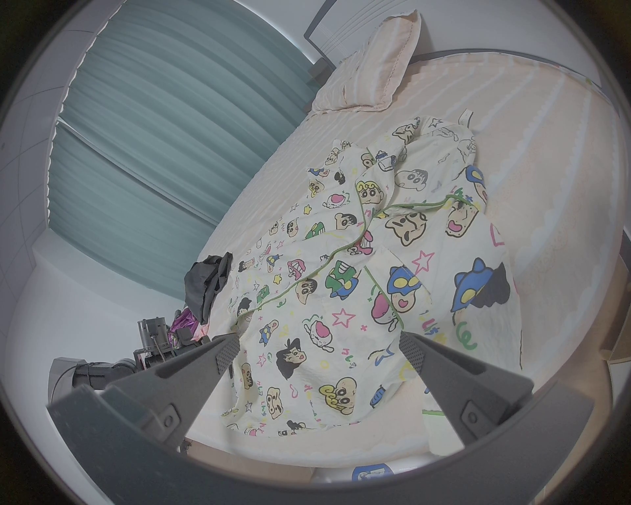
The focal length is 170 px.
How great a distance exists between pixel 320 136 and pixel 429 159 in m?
0.505

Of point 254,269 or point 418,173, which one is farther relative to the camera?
point 254,269

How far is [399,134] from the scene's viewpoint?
21.7cm

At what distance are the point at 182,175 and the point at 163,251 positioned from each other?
99.9cm

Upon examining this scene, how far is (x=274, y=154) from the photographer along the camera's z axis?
1064 mm

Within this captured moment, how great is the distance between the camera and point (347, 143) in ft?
1.161

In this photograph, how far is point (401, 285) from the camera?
0.529 feet

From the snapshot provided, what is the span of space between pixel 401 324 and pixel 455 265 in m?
0.073

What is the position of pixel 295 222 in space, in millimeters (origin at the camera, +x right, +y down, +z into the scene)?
(-44, -67, 369)

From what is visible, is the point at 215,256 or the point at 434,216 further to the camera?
the point at 215,256

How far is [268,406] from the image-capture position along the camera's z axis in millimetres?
199

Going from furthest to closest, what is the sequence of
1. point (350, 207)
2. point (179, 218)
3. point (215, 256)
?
point (179, 218) → point (215, 256) → point (350, 207)

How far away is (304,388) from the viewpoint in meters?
0.163

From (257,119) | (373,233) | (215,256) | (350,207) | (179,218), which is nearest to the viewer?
(373,233)

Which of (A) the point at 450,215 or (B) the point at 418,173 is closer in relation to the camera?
(A) the point at 450,215

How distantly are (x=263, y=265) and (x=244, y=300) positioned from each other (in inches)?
3.55

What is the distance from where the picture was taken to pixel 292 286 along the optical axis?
277 mm

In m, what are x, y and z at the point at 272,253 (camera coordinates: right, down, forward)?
(-0.099, 0.001, 0.381)

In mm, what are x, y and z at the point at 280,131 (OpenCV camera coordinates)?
(-308, -1058, 1270)

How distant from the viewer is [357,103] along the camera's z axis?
43.7cm

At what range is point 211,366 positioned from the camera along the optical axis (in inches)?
2.40

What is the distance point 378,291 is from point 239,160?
1615 millimetres

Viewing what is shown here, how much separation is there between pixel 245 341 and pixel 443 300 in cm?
34.0
